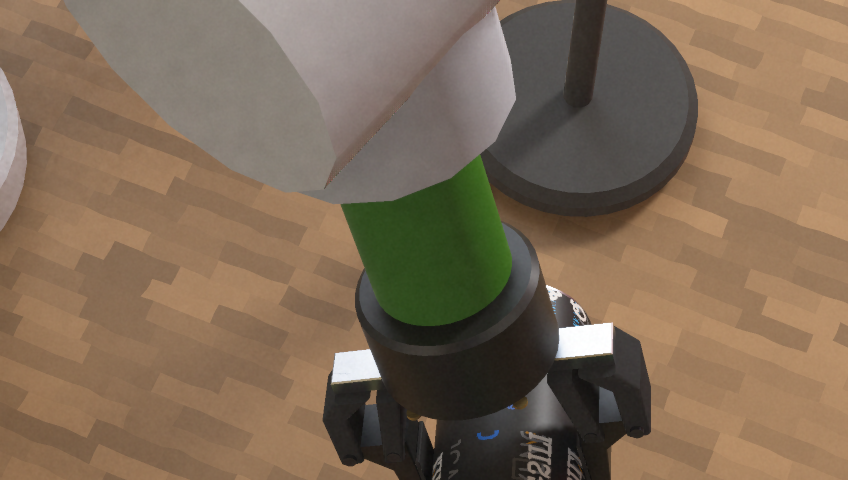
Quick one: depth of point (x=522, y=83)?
1.026 metres.
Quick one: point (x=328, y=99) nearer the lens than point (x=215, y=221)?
Yes.
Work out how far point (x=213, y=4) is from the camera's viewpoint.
0.546 metres.
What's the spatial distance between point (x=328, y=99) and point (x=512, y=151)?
0.464 metres.
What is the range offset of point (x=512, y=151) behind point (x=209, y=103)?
0.415 metres.
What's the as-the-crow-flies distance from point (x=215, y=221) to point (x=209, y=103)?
0.419 metres.
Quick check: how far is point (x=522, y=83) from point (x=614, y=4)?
0.074 metres.
